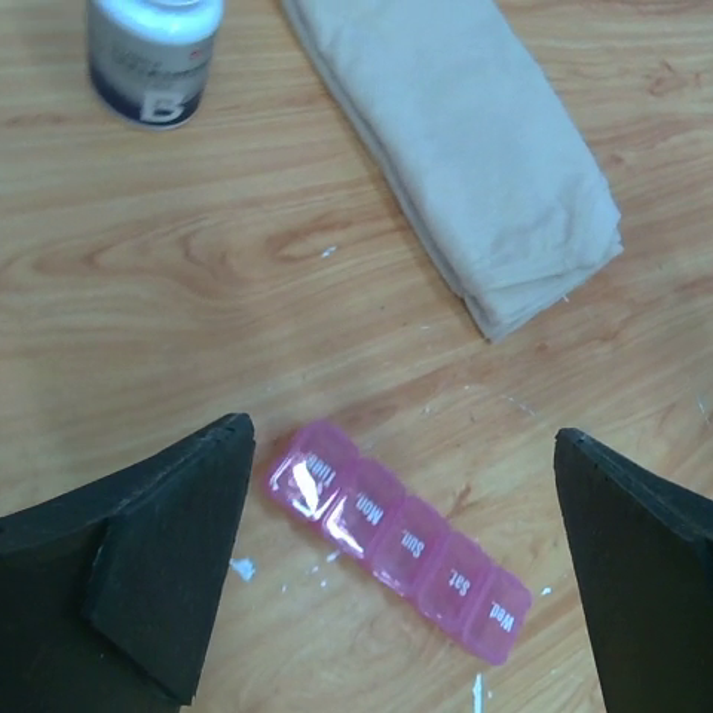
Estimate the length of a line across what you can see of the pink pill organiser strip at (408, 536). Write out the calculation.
Physical size ≈ 4.1 cm
Opposite edges: (376, 579), (431, 507)
Apparent size = √((431 - 376)² + (579 - 507)²) = 91 px
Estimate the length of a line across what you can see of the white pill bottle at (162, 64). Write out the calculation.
Physical size ≈ 5.2 cm
Opposite edges: (88, 64), (208, 64)
Apparent size = 208 - 88 = 120 px
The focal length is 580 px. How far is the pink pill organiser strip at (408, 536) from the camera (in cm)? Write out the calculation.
Distance = focal length · physical size / apparent size = 580 · 4.1 / 91 = 26.1 cm
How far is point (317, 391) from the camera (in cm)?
28.4
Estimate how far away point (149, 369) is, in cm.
25.1
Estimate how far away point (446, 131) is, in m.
0.328
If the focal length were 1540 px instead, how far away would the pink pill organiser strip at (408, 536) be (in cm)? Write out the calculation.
Distance = focal length · physical size / apparent size = 1540 · 4.1 / 91 = 69.4 cm
